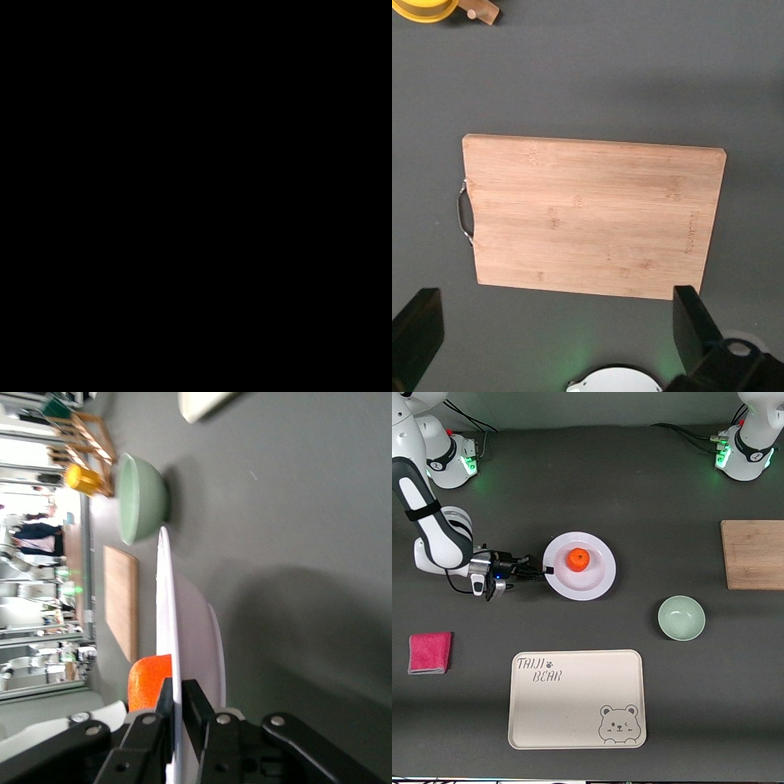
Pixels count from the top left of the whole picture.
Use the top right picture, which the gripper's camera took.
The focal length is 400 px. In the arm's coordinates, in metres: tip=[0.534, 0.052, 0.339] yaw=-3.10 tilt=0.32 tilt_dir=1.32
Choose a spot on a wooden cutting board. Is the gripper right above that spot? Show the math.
Wooden cutting board: at (593, 219)
Going straight down, the gripper lands at: (601, 105)
Offset right in the image ≈ -0.009 m
Offset up in the image ≈ -0.153 m
Image right, in the arm's axes = (cos(yaw), sin(yaw)) = (cos(-3.10), sin(-3.10)) = (-0.999, -0.042)
Image up, in the arm's axes = (-sin(yaw), cos(yaw)) = (0.042, -0.999)
Move = offset right × image right + offset up × image up = -0.009 × (-0.999, -0.042) + (-0.153) × (0.042, -0.999) = (0.003, 0.153) m
Goal = tip + move = (0.534, 0.052) + (0.003, 0.153) = (0.537, 0.205) m
Distance to move = √(0.003² + 0.153²) = 0.153 m
Lined up (within 0.02 m)? 0.153 ≥ 0.02, so no
